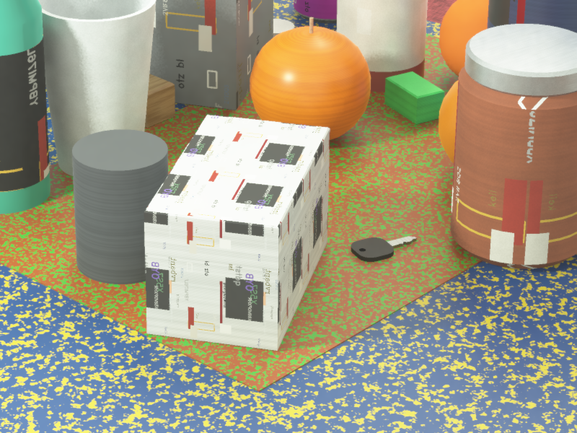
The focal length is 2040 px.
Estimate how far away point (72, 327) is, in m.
1.114
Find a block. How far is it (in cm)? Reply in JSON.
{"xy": [413, 97], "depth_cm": 134.3}
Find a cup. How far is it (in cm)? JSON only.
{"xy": [96, 67], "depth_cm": 122.8}
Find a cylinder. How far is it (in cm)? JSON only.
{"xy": [115, 201], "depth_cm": 113.1}
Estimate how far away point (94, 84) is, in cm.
123.4
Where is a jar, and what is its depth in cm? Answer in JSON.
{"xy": [517, 147], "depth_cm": 113.5}
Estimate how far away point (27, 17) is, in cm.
118.4
